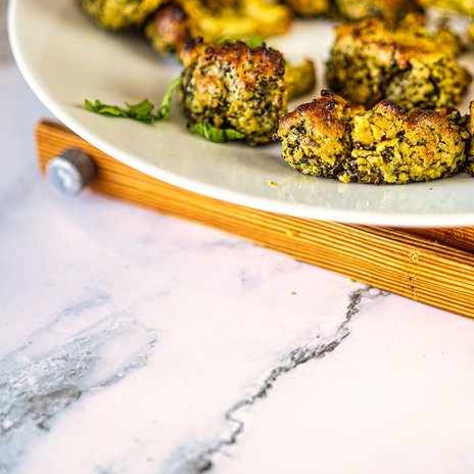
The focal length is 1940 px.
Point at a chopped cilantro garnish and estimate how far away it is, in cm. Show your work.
Pixel: (136, 108)
Endpoints: (86, 110), (170, 103)
Size in pixels = sqrt((170 - 86)^2 + (110 - 103)^2) = 84 px
True size ≈ 2.5 cm
Depth = focal length * true size / size in pixels = 1940 * 2.5 / 84 = 57.7 cm
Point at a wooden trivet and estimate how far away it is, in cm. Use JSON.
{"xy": [453, 252], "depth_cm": 55.3}
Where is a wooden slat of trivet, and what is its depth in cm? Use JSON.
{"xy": [366, 254], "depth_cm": 56.6}
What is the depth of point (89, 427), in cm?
53.6
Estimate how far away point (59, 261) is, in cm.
58.8
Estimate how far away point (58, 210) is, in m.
0.607
